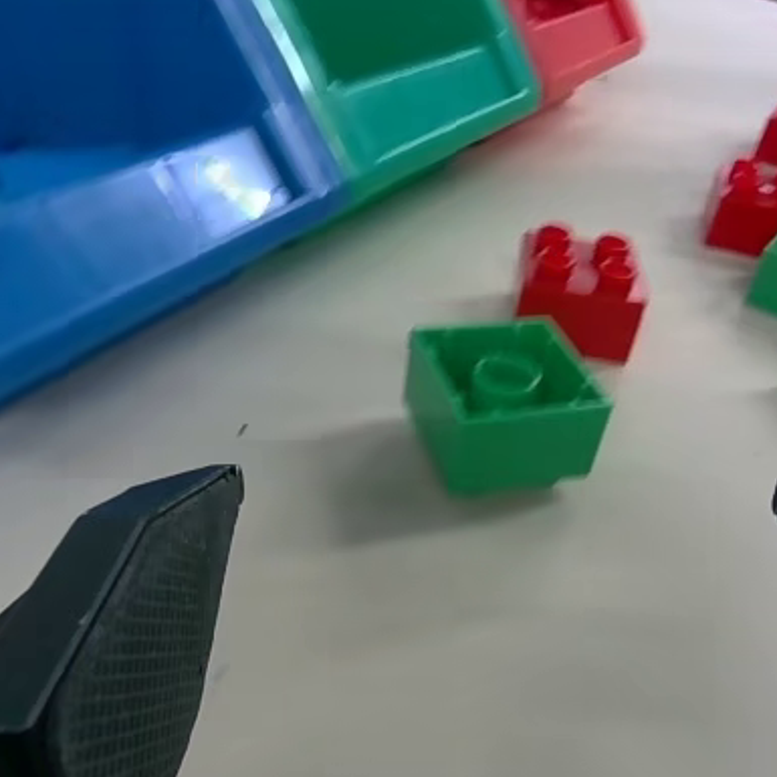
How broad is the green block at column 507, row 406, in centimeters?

4cm

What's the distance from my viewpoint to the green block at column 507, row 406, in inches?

6in

